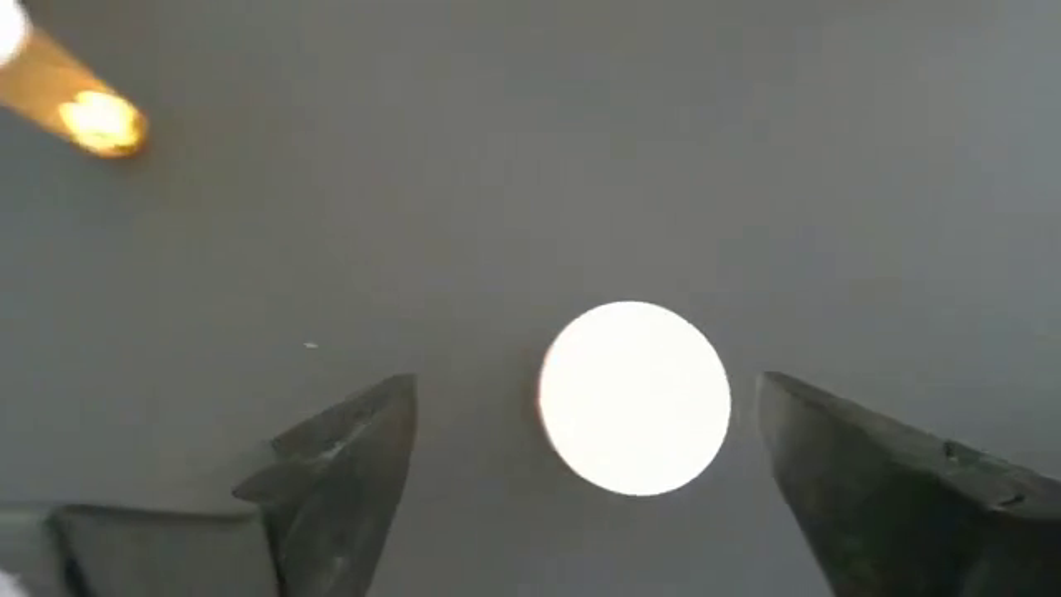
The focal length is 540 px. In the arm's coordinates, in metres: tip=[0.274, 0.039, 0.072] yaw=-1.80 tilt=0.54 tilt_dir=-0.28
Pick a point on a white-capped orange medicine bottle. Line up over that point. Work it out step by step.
White-capped orange medicine bottle: at (632, 398)
Going straight down, the gripper lands at: (572, 392)
Offset right in the picture: about 0.015 m
Offset up in the picture: about -0.002 m
Picture right, in the arm's axes = (cos(yaw), sin(yaw)) = (cos(-1.80), sin(-1.80)) = (-0.227, -0.974)
Picture up, in the arm's axes = (-sin(yaw), cos(yaw)) = (0.974, -0.227)
Move = offset right * picture right + offset up * picture up = 0.015 * (-0.227, -0.974) + (-0.002) * (0.974, -0.227) = (-0.005, -0.014) m
Goal = tip + move = (0.274, 0.039) + (-0.005, -0.014) = (0.269, 0.025) m
Length of the move = sqrt((-0.005)^2 + (-0.014)^2) = 0.015 m
Lined up before the move (within 0.02 m)? 0.015 < 0.02, so yes
